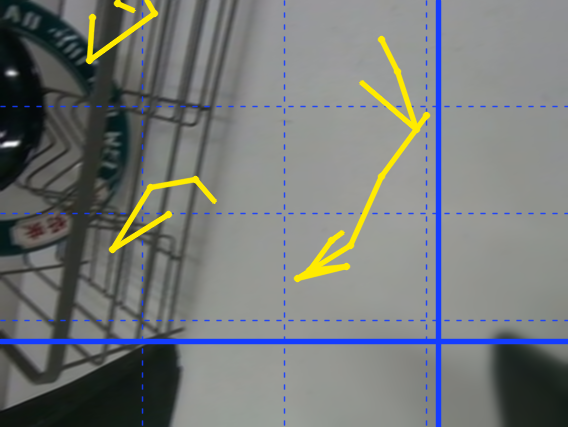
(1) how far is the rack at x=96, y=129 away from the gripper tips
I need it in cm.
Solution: 22.4 cm
